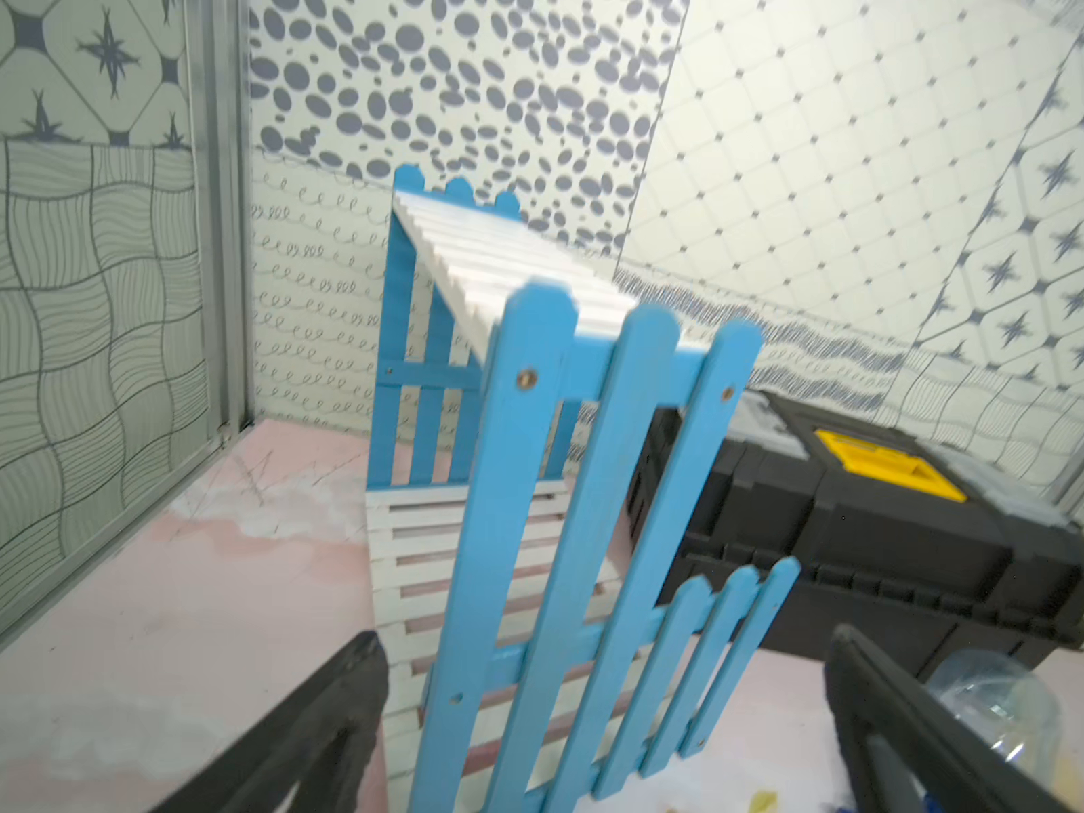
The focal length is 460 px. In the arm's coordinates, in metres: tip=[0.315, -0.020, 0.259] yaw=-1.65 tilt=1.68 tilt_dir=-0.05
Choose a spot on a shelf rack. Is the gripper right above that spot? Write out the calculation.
Shelf rack: pixel (503, 493)
Going straight down, the gripper lands: below the image
Offset right in the image: about -0.032 m
Offset up in the image: about 0.054 m
Image right, in the arm's axes = (cos(yaw), sin(yaw)) = (cos(-1.65), sin(-1.65)) = (-0.079, -0.997)
Image up, in the arm's axes = (-sin(yaw), cos(yaw)) = (0.997, -0.079)
Move = offset right * image right + offset up * image up = -0.032 * (-0.079, -0.997) + 0.054 * (0.997, -0.079) = (0.056, 0.028) m
Target = tip + move = (0.315, -0.020) + (0.056, 0.028) = (0.371, 0.008) m
Distance to move = sqrt(0.056^2 + 0.028^2) = 0.063 m
Lined up (within 0.02 m)? 0.063 >= 0.02, so no
